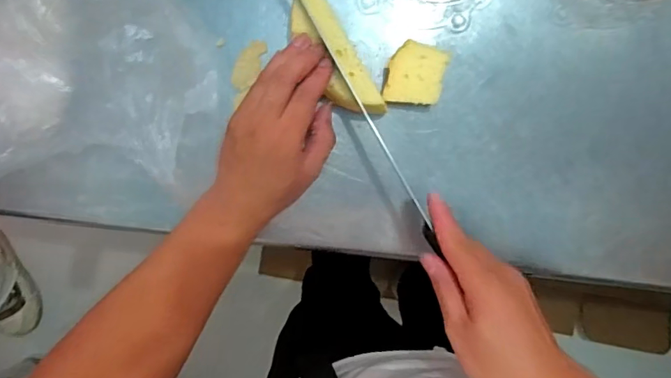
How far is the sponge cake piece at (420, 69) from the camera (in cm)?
41.2
